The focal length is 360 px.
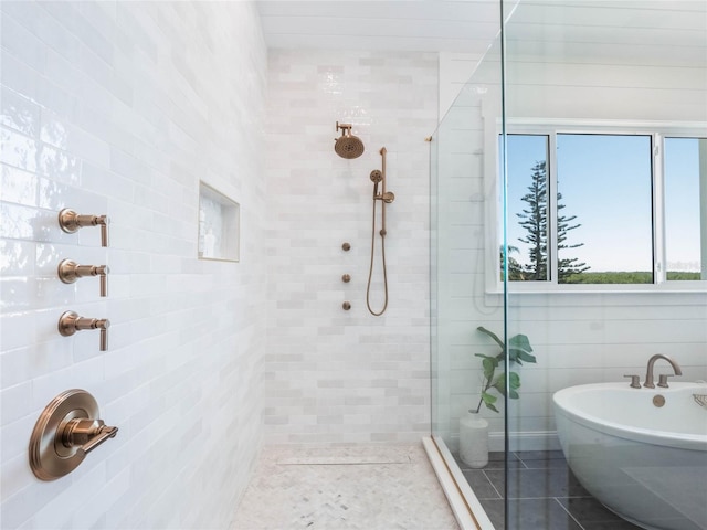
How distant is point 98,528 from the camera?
2.57 ft

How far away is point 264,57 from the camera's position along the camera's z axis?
2.37 metres

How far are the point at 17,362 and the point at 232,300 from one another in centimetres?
114

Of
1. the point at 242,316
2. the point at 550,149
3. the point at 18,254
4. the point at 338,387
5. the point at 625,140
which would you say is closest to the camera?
the point at 18,254

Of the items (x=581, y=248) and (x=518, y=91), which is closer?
(x=581, y=248)

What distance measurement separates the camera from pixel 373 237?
2.46 m

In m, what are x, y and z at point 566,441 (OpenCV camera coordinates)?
(0.68, 0.56, 1.15)

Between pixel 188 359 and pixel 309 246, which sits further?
pixel 309 246

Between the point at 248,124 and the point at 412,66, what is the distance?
1.29 meters

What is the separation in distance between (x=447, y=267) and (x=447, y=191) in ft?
1.49

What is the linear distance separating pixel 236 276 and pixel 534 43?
158cm

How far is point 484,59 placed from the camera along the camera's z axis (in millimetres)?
1618

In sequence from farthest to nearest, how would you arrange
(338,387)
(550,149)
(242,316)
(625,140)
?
(338,387)
(242,316)
(550,149)
(625,140)

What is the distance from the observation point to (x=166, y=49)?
3.54ft

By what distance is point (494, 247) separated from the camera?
1517mm

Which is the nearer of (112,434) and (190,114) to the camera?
(112,434)

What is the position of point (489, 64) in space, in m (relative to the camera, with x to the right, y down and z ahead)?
(0.59, -0.87, 1.56)

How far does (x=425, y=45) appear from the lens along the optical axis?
8.12 ft

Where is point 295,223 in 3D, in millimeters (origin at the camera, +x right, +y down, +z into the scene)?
(-397, -284, 2465)

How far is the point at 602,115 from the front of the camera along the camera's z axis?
1075 mm

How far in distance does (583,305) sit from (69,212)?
134cm

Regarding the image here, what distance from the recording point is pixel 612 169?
1060 millimetres

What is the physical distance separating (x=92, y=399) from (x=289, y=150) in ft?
6.65
